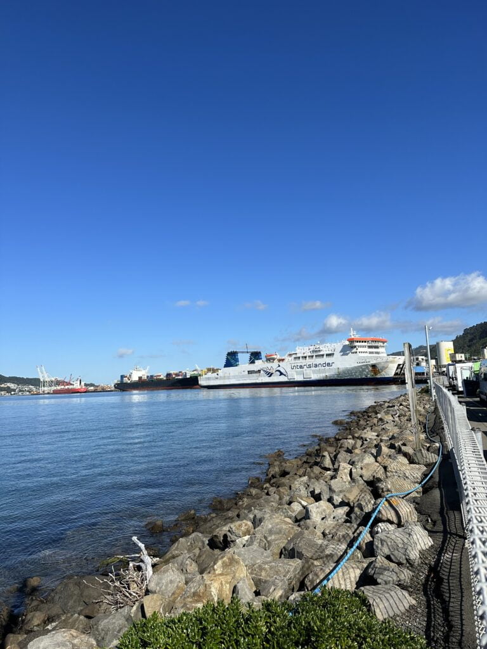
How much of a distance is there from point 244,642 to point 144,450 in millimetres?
19337

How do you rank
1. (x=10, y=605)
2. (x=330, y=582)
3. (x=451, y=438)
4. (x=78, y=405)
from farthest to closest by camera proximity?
(x=78, y=405) > (x=451, y=438) > (x=10, y=605) > (x=330, y=582)

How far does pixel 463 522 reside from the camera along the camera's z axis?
584 centimetres

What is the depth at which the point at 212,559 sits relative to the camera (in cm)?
618

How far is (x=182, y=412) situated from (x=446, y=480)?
3756 centimetres

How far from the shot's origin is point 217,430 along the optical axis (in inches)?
1088

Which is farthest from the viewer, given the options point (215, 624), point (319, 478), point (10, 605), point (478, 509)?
point (319, 478)

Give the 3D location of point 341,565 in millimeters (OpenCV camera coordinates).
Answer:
(1172, 2887, 4887)

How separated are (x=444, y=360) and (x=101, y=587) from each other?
7725 cm

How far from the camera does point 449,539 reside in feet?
18.1

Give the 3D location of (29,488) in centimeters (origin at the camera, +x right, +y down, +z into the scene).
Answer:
(-783, 602, 1495)

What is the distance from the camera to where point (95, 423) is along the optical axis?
38.2 meters

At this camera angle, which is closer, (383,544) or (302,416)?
(383,544)

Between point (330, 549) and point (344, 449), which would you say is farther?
point (344, 449)

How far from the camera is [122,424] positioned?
116ft

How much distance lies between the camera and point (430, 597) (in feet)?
14.0

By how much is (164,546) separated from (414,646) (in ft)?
24.5

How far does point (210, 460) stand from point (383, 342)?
210 feet

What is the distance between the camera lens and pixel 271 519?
308 inches

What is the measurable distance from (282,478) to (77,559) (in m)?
6.27

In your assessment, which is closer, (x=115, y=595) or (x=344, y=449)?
(x=115, y=595)

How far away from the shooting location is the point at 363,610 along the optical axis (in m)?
3.65

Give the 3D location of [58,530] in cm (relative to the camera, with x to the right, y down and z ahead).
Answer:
(-481, 537, 1062)
